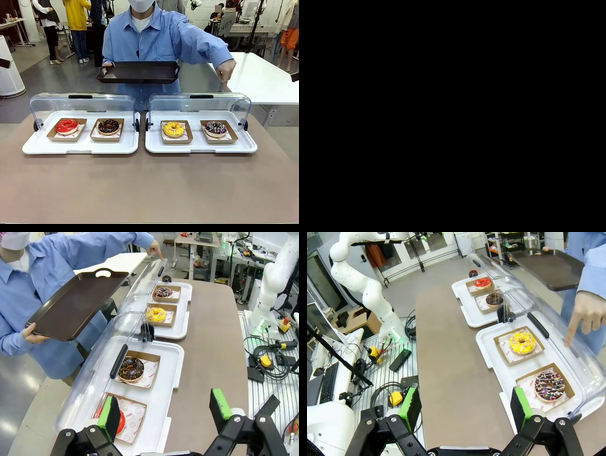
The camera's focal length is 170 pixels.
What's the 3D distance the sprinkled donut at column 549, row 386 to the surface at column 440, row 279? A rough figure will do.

~3235 mm

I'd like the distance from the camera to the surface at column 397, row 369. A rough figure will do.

That's 895 mm.

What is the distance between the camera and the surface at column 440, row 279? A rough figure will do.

3225 mm from the camera.

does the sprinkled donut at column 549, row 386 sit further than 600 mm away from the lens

no

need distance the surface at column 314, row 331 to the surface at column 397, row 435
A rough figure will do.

About 649 mm apart.

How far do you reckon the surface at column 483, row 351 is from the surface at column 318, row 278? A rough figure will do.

approx 5413 mm

